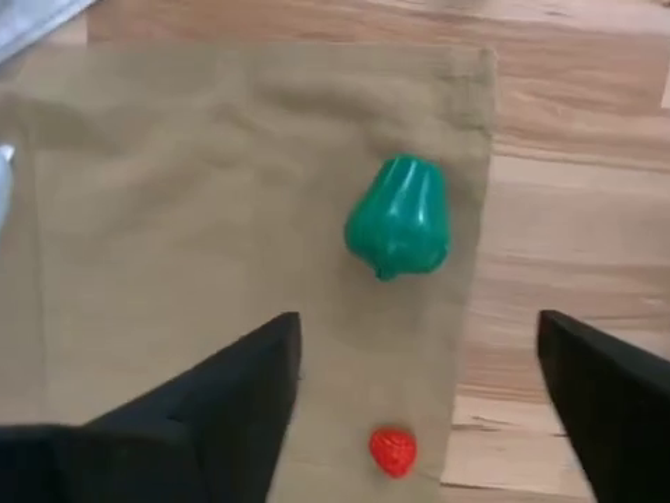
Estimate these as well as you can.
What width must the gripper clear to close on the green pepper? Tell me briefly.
Best guess: 48 millimeters.
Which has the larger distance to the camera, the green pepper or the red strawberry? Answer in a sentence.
The red strawberry is the more distant one.
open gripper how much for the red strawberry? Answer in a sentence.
My estimate is 27 millimeters.
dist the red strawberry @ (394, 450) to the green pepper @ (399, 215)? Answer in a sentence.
That's roughly 140 millimeters.
